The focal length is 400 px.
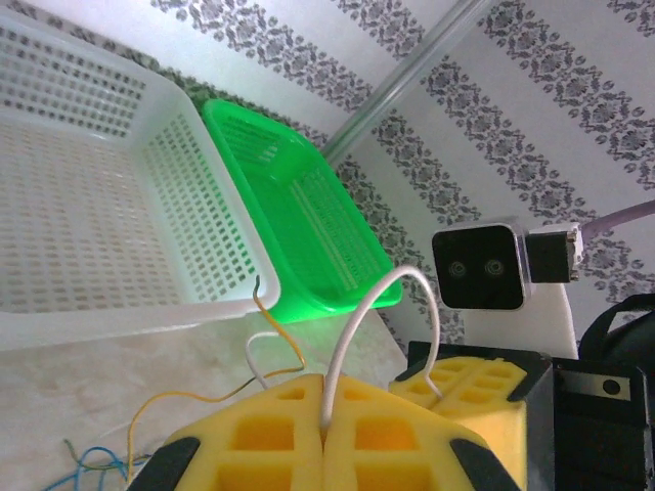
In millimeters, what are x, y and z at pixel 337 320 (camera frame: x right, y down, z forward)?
(26, 113, 634)

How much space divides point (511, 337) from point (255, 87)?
587 mm

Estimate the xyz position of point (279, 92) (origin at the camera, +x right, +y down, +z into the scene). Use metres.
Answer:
(-0.070, -0.269, 0.690)

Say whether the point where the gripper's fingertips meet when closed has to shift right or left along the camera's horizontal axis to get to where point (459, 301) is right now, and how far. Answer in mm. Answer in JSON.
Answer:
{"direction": "right", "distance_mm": 69}

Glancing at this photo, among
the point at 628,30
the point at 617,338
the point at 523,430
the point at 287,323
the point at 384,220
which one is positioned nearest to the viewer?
the point at 523,430

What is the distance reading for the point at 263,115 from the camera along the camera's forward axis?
0.712m

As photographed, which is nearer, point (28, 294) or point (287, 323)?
point (28, 294)

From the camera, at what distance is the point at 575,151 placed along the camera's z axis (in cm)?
62.8

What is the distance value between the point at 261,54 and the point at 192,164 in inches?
9.26

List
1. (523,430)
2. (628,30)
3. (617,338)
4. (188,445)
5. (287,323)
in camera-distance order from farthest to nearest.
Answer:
(628,30) → (287,323) → (617,338) → (523,430) → (188,445)

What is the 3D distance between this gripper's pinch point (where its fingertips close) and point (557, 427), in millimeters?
133

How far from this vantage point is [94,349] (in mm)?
350

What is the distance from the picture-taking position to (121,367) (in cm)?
35.6

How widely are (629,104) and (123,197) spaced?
0.717 meters

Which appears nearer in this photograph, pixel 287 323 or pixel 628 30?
pixel 287 323

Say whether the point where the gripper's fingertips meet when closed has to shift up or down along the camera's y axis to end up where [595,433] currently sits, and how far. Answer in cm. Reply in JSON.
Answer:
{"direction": "down", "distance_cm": 4.0}

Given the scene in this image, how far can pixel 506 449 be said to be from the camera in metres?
0.125

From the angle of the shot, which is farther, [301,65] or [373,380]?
[301,65]

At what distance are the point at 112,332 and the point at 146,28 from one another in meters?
0.408

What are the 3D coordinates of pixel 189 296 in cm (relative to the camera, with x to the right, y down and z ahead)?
(-14.6, 5.3, 44.8)

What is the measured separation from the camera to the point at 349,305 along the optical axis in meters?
0.496

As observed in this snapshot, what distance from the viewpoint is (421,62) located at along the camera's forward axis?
75.5 cm

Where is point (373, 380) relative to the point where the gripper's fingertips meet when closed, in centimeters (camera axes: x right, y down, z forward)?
(7.8, 16.2, 50.9)

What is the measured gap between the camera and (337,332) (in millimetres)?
614

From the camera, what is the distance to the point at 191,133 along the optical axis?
19.59 inches

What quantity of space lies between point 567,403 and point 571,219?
1.815 feet

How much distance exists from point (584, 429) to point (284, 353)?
1.256 feet
